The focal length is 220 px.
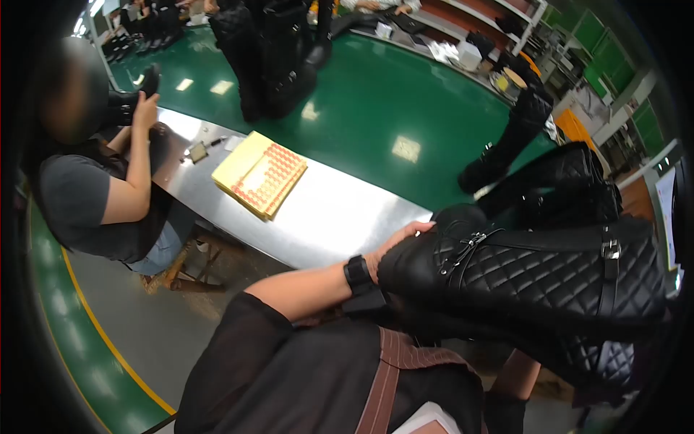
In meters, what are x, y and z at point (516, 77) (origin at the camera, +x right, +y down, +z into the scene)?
(0.856, -0.706, 0.745)

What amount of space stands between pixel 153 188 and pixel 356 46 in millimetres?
1448

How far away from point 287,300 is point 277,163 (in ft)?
0.99

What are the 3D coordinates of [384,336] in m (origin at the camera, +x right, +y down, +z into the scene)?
(0.040, 0.151, 0.241)

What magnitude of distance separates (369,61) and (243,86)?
1248mm

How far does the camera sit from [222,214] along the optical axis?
1.406ft

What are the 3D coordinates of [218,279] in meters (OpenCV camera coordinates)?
(-0.762, 0.372, 1.049)

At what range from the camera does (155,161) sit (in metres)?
0.47

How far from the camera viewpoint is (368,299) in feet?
0.97

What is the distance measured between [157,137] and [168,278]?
0.50 metres

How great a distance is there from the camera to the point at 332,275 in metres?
0.33

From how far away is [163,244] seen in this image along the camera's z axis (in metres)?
0.51

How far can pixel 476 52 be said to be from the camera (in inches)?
30.12

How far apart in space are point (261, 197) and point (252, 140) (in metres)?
0.17

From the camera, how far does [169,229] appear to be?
0.53 m

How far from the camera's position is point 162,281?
1.830 ft

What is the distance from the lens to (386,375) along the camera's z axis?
0.588 ft

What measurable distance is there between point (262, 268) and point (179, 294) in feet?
2.07
